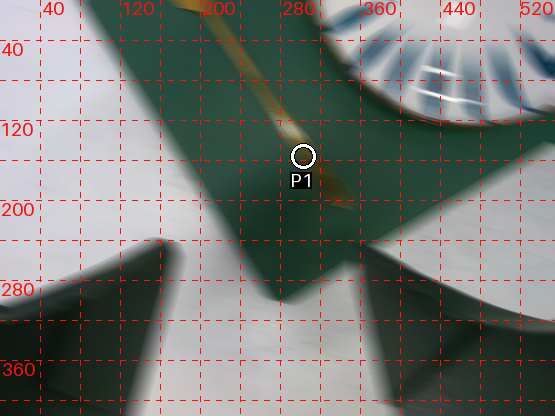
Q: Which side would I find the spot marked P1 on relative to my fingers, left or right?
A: right
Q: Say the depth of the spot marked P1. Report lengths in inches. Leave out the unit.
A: 8.7
